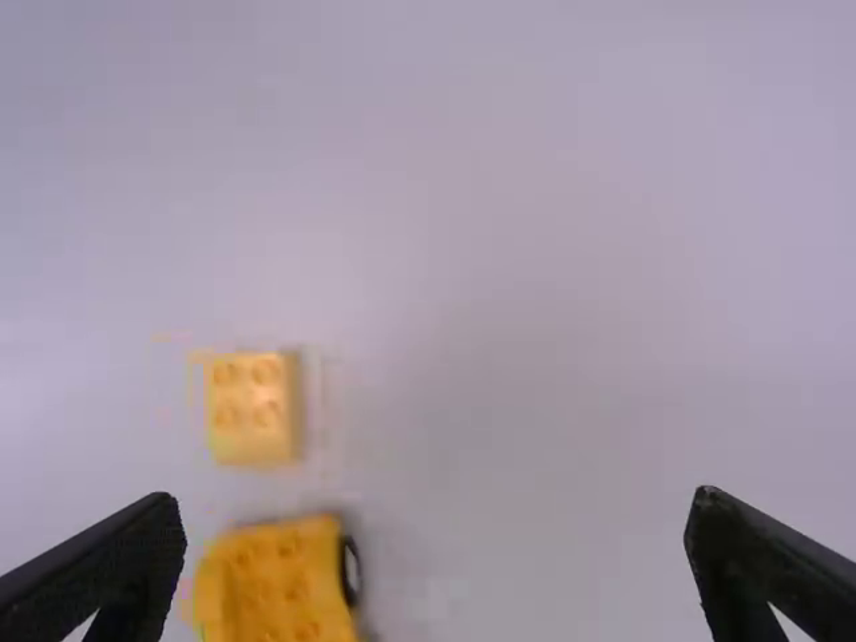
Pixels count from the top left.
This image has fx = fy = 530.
Going from the bottom of the image toward the top, which do you get to later: the yellow vehicle or the studded yellow brick @ column 256, row 408?
the studded yellow brick

Drag the yellow vehicle horizontally toward the nearest side edge of the frame. Which of its sides is at the back, right or left?
right

If only the left half of the picture were kept, would the yellow vehicle be cropped out?
no

If the photo is cropped starting at the upper edge, would the studded yellow brick @ column 256, row 408 be removed before the yellow vehicle?
yes

